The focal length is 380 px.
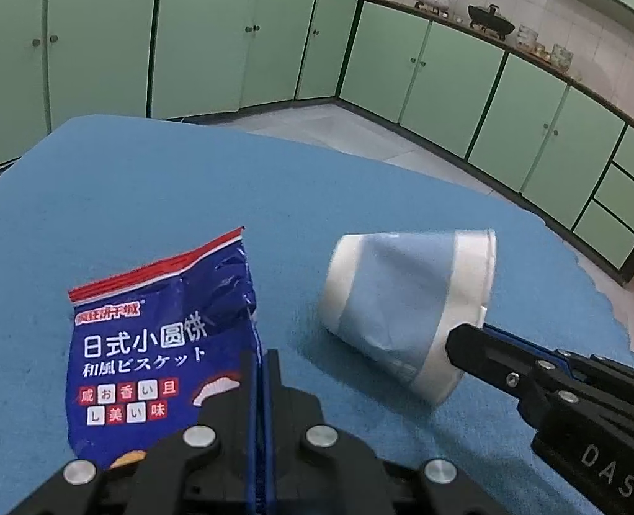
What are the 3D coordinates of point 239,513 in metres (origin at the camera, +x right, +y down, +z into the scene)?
(-0.013, 0.050, 0.061)

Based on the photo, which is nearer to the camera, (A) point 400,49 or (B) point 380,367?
(B) point 380,367

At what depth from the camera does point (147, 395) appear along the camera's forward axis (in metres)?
0.123

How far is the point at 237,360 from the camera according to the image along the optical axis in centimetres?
12.2

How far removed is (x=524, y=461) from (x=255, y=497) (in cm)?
16.8

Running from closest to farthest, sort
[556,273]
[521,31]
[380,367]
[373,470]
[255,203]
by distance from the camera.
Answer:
[373,470] → [380,367] → [255,203] → [556,273] → [521,31]

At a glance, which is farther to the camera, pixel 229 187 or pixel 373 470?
pixel 229 187

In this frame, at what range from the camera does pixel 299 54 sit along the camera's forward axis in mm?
1857

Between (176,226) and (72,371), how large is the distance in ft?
0.402

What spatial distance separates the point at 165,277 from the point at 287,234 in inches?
4.50

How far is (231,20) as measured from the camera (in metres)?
1.390

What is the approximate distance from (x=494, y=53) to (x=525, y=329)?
1987 millimetres

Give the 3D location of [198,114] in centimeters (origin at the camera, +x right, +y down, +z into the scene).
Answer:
(-52.1, -65.7, 158.7)

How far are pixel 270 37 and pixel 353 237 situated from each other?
1.802 metres

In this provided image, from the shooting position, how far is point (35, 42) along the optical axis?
2.704ft

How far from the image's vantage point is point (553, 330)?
0.248m

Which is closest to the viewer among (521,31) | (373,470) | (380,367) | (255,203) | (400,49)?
(373,470)

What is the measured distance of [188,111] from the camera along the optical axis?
1527 mm

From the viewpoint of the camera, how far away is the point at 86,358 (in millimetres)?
133

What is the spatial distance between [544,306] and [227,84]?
1682mm

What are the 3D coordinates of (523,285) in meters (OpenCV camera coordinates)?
(0.173, 0.021, 0.283)

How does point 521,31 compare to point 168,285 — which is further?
point 521,31

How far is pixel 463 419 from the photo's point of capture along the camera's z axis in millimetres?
174
